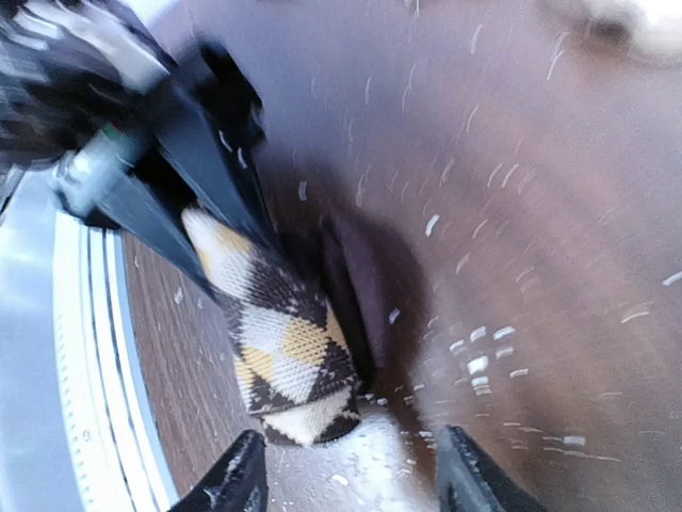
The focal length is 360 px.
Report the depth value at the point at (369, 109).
19.1 centimetres
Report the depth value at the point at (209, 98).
14.0 centimetres
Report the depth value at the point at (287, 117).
21.8 centimetres
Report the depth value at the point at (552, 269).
12.7 centimetres
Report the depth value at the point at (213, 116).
12.5 centimetres
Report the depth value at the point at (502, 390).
12.2 centimetres
